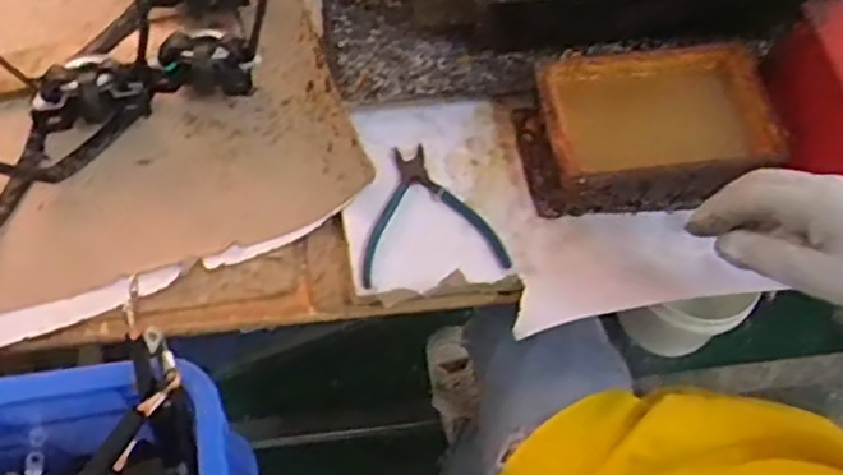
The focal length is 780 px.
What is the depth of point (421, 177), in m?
0.68
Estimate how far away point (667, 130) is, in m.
0.66
